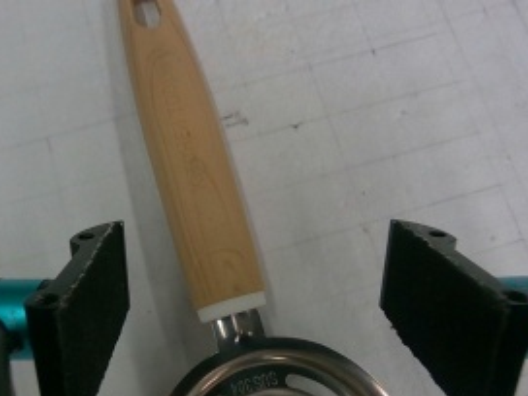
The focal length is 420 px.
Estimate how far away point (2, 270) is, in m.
0.138
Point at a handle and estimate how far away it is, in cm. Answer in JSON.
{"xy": [175, 105], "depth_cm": 12.7}
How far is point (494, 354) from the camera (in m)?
0.067
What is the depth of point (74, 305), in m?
0.072
